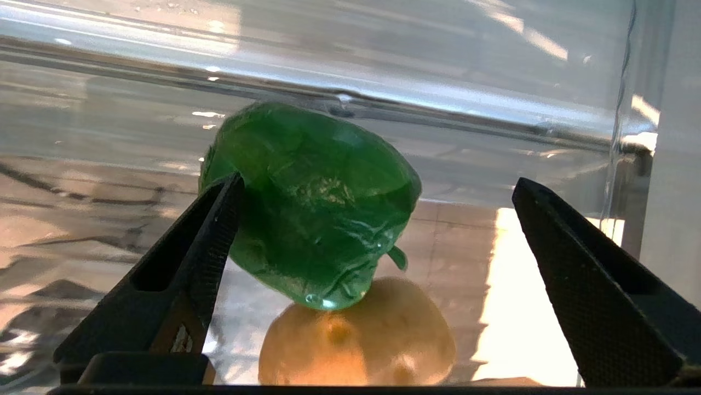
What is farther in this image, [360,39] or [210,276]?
[360,39]

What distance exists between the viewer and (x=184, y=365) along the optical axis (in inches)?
2.26

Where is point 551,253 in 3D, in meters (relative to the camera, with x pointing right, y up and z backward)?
(0.058, -0.016, -0.102)

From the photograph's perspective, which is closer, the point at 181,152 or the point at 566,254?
the point at 566,254

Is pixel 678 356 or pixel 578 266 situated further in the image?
pixel 578 266

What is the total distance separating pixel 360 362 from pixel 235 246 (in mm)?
67

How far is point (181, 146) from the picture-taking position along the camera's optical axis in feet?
0.803

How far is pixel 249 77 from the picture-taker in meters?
0.235

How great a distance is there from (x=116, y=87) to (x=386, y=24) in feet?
0.600

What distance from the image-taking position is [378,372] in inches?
5.42

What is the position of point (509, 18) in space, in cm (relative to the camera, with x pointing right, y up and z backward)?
(10.3, 11.8, -23.0)

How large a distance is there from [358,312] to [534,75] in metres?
0.205

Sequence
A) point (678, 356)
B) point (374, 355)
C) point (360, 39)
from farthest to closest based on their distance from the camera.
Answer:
point (360, 39)
point (374, 355)
point (678, 356)

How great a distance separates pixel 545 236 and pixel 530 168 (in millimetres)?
201

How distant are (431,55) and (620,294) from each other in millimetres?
189

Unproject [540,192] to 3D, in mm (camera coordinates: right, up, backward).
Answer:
(61, 2, -114)

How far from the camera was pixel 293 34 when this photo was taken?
0.209 meters

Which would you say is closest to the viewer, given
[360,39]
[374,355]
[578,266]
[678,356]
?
[678,356]

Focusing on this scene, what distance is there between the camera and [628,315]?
0.244 ft

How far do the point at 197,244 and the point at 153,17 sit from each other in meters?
0.171

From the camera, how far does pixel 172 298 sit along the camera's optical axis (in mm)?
71

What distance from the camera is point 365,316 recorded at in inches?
5.79

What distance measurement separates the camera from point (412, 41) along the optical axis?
0.222 meters
